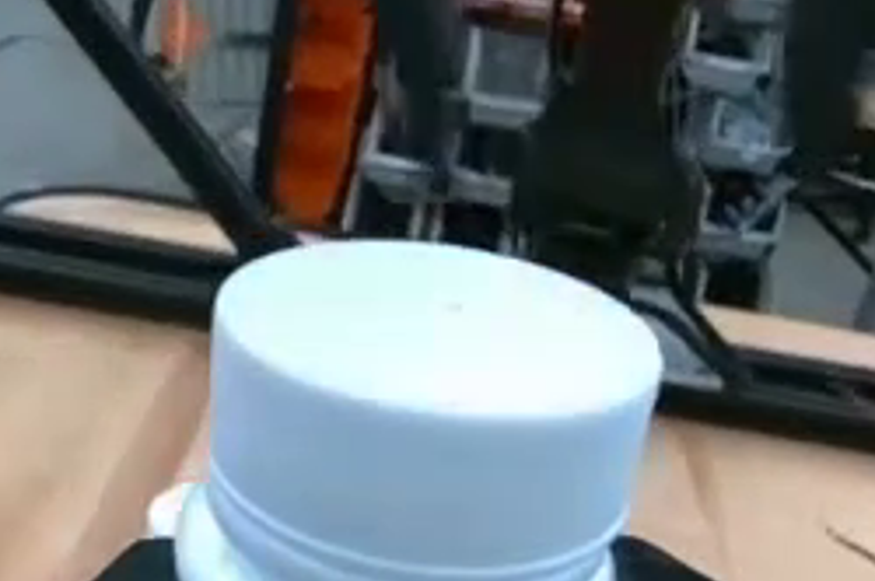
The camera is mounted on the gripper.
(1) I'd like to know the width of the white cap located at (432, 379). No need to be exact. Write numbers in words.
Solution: three centimetres
